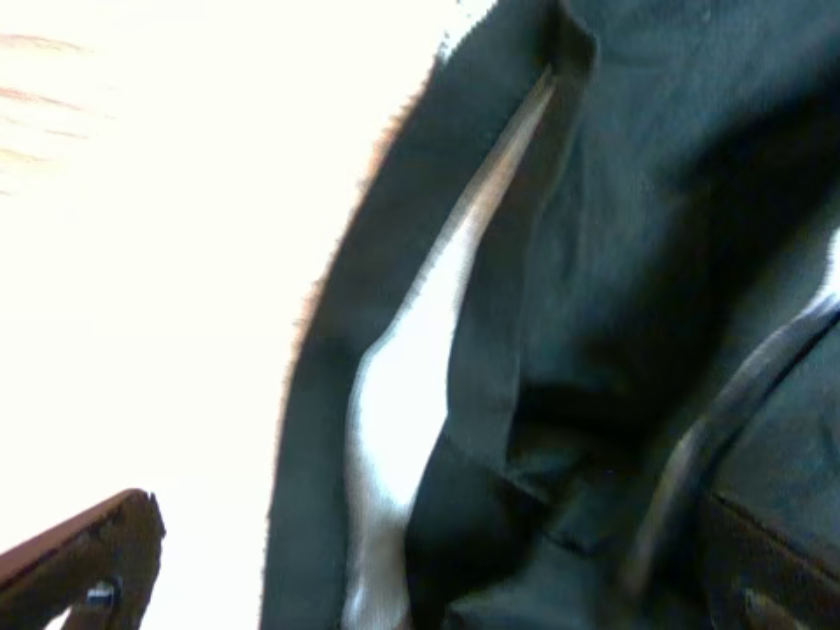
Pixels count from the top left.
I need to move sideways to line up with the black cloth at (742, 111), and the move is 0.102 m right.
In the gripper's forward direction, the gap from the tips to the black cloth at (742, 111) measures 0.122 m.
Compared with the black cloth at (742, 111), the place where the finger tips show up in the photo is lower.
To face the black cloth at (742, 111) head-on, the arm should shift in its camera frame up.
